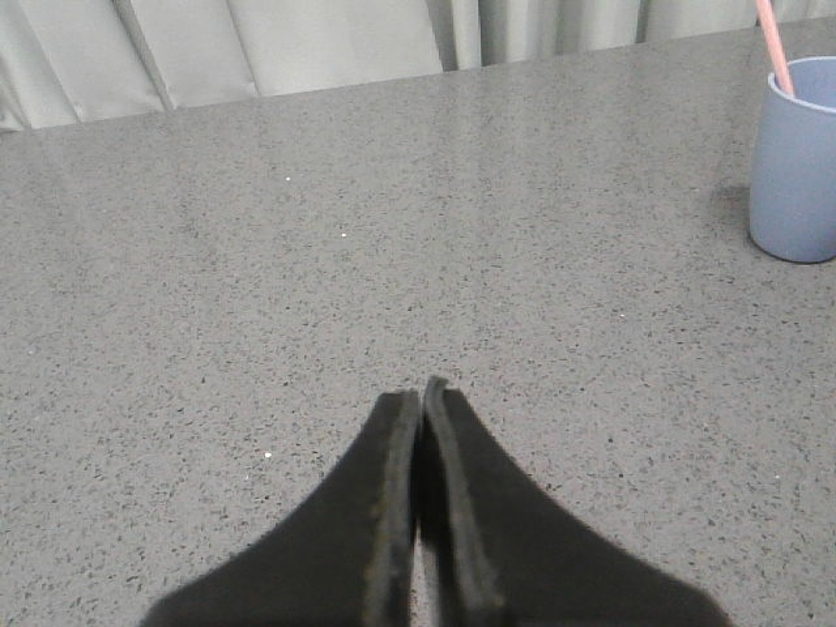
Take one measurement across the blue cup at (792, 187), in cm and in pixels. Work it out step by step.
True span ≈ 11.7 cm
Edge pixels: (792, 62), (792, 260)
Span in pixels = 260 − 62 = 198 px
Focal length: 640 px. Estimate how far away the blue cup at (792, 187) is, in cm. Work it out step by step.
Distance = focal length × true span ÷ span in pixels = 640 × 11.7 ÷ 198 = 37.8 cm
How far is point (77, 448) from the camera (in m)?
0.335
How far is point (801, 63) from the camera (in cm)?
37.6
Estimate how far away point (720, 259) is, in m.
0.408
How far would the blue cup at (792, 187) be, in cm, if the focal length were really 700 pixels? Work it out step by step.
Distance = focal length × true span ÷ span in pixels = 700 × 11.7 ÷ 198 = 41.4 cm
